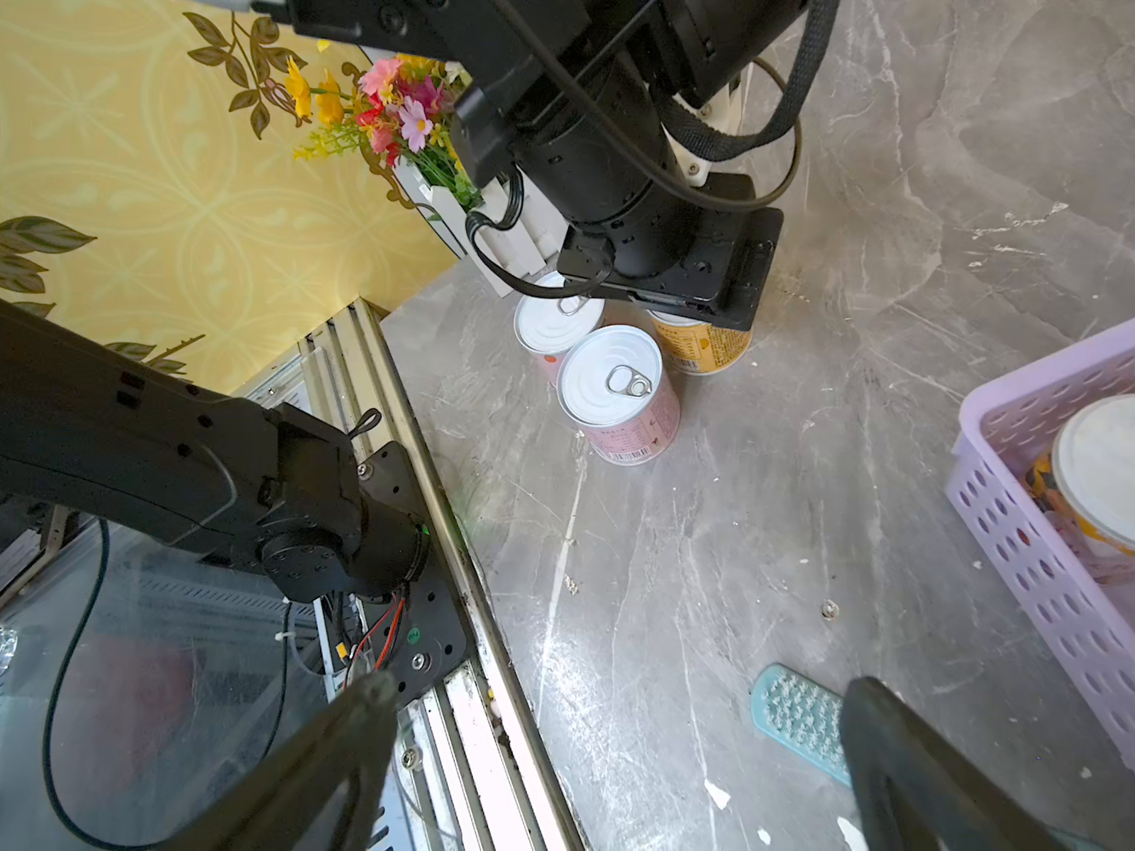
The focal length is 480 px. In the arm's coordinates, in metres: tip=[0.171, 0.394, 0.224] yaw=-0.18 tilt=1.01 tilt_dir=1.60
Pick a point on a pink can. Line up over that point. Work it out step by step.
Pink can: at (615, 391)
Where the gripper would land: (726, 716)
Gap right in the image: about -0.046 m
Gap up in the image: about 0.174 m
Image right, in the arm's axes = (cos(yaw), sin(yaw)) = (cos(-0.18), sin(-0.18)) = (0.984, -0.179)
Image up, in the arm's axes = (-sin(yaw), cos(yaw)) = (0.179, 0.984)
Move = gap right * image right + gap up * image up = -0.046 * (0.984, -0.179) + 0.174 * (0.179, 0.984) = (-0.014, 0.179) m
Target = tip + move = (0.171, 0.394) + (-0.014, 0.179) = (0.157, 0.573) m
Length of the move = sqrt((-0.014)^2 + 0.179^2) = 0.180 m
Lined up before the move (within 0.02 m)? 0.180 >= 0.02, so no
